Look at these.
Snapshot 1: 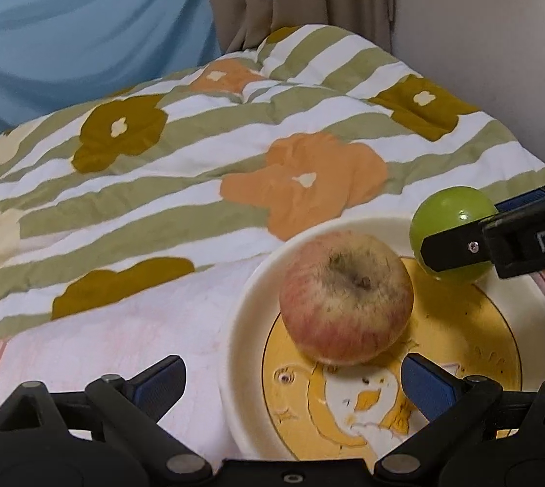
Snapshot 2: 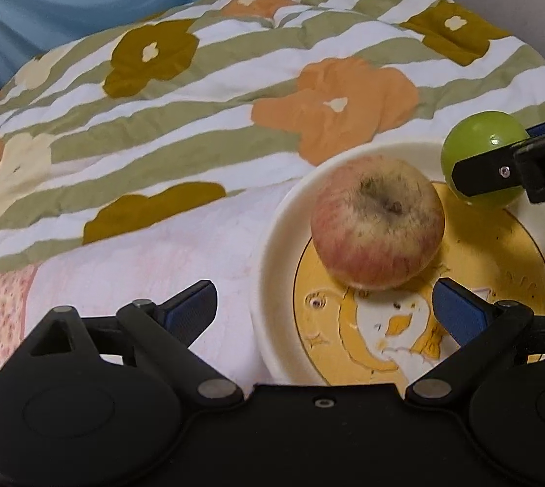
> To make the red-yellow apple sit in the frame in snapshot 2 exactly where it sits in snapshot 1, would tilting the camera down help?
no
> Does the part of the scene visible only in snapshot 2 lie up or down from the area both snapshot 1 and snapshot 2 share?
down
